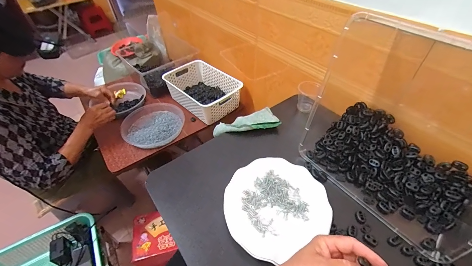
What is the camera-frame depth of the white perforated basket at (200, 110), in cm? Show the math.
Opposite edges: (177, 67), (234, 110)
True size parallel to the image plane ≈ 30.4 cm
Size in pixels = √((234 - 177)² + (110 - 67)²) = 71 px
Focal length ≈ 220 px
Distance from the camera = focal length · true size / size in pixels = 220 · 30.4 / 71 = 94.2 cm
